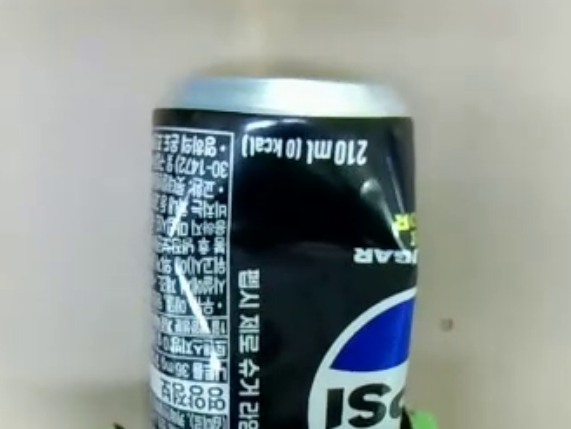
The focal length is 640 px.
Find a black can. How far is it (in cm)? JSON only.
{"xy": [282, 175], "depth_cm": 11.0}
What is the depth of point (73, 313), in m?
0.163
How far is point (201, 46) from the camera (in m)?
0.144
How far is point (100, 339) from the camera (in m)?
0.165
